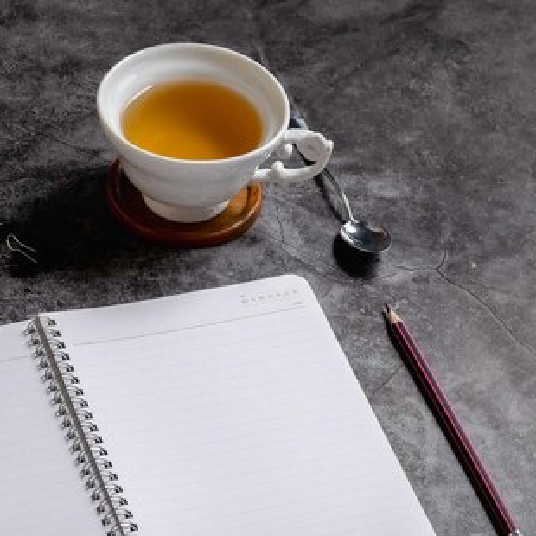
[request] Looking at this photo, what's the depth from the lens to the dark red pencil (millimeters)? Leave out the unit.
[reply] 987
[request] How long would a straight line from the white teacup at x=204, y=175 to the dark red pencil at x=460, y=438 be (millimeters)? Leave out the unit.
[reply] 184
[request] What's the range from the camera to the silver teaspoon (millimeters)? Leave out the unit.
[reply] 1067
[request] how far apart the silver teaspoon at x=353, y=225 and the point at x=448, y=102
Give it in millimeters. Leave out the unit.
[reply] 127
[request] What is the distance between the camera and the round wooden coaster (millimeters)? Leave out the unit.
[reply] 1054
